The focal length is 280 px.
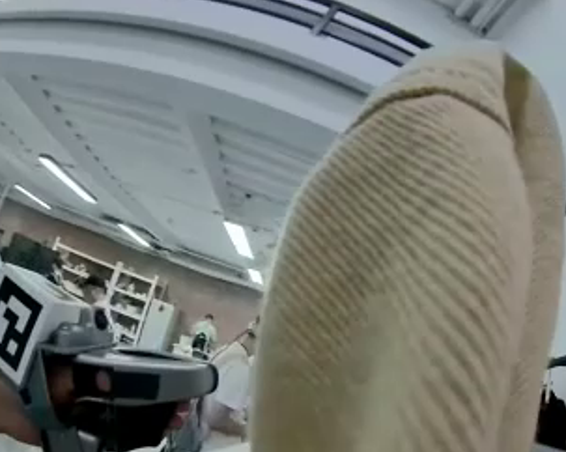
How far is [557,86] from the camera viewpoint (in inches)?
42.03

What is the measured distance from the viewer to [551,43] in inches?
48.02

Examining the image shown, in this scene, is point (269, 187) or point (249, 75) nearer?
point (249, 75)

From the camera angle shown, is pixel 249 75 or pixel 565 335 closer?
pixel 565 335

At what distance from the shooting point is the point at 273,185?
2.661 m

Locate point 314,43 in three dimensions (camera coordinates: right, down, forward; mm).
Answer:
(105, -937, 1396)

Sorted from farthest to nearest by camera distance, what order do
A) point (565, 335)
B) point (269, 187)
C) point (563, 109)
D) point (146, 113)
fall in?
point (269, 187), point (146, 113), point (563, 109), point (565, 335)

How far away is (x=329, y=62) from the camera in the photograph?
4.443ft

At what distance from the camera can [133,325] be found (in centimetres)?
497.0

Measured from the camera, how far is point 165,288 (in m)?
5.118

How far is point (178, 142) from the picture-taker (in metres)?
2.575

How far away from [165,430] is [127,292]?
5634 mm

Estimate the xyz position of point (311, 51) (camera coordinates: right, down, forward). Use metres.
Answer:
(0.089, -0.877, 1.375)

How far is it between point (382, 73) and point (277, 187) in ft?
4.867

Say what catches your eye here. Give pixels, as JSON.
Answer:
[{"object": "garment", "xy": [408, 357]}]

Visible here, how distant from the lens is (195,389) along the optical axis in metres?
0.199

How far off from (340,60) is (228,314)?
14.700ft

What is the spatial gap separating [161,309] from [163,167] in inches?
115.29
